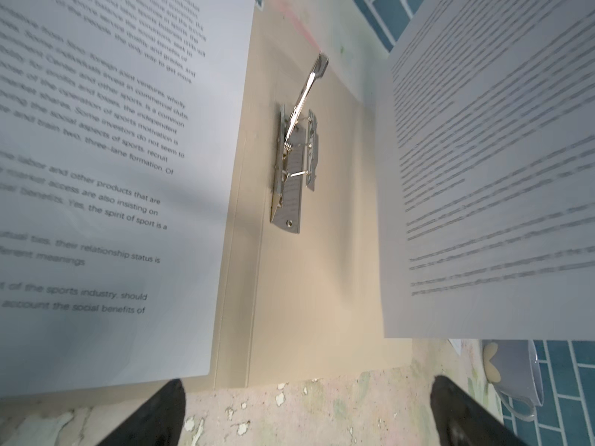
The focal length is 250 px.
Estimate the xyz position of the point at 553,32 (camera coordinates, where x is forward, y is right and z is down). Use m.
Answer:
(0.148, 0.149, -0.103)

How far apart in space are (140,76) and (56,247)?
10.1cm

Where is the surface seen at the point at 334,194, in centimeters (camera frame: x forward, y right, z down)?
(25.8, 3.8, -2.6)

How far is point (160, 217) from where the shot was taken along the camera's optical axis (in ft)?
0.477

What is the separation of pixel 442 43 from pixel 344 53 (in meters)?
0.148

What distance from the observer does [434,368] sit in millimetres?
342

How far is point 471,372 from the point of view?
1.453 feet

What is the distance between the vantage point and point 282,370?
0.578 feet

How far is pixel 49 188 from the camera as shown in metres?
0.118

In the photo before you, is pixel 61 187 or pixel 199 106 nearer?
pixel 61 187

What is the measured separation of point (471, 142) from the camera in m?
0.173

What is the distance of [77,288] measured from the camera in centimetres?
11.6

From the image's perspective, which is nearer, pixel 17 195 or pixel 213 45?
pixel 17 195

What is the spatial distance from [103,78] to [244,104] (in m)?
0.088

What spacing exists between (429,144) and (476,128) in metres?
0.037

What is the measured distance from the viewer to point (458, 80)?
197 millimetres

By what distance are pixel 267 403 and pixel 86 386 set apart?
0.103 meters

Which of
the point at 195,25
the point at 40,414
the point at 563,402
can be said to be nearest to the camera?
the point at 40,414

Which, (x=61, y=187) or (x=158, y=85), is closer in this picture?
(x=61, y=187)

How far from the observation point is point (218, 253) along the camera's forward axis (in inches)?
6.42

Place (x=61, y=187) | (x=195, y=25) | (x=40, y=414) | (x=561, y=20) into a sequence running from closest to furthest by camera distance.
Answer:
(x=40, y=414) → (x=61, y=187) → (x=561, y=20) → (x=195, y=25)

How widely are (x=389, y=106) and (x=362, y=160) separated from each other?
62 mm

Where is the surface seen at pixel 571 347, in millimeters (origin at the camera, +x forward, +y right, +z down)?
(533, 640, 270)
